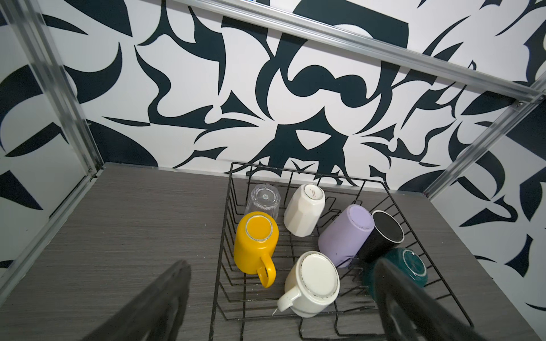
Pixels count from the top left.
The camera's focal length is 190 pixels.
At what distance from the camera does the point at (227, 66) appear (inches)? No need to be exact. It's 17 in away.
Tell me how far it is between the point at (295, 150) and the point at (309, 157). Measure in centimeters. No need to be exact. I'd say 6 cm.
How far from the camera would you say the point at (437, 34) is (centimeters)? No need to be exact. Close to 45 cm.
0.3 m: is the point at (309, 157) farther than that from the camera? yes
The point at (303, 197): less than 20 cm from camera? no
